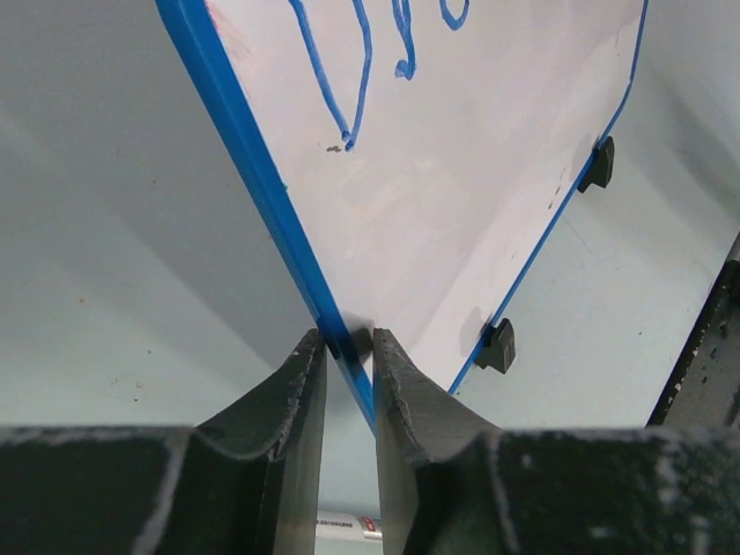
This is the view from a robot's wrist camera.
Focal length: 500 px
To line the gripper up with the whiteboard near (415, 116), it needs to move 18 millimetres right.
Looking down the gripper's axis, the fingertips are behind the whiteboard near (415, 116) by 42 millimetres.
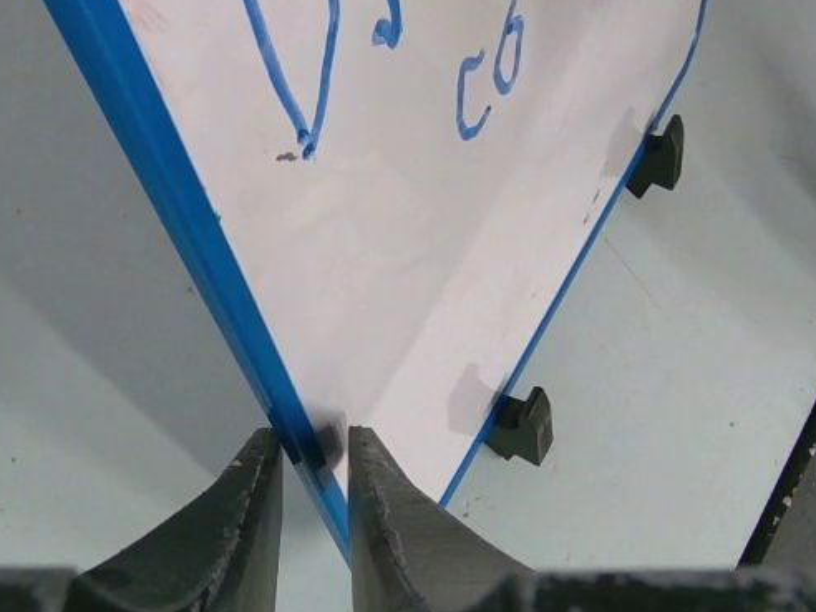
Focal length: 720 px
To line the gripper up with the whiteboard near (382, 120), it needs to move 12 millimetres right.
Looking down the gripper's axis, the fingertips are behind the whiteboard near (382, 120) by 29 millimetres.
